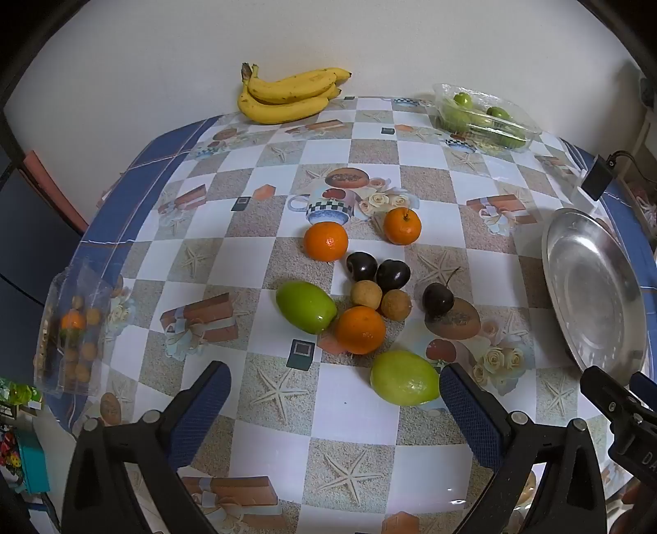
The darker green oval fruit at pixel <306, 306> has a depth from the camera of 19.0 centimeters.
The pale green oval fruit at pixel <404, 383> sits 15.6 centimeters from the camera.
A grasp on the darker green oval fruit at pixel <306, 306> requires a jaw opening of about 3.6 centimeters.
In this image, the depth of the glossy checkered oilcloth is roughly 17.9 centimeters.
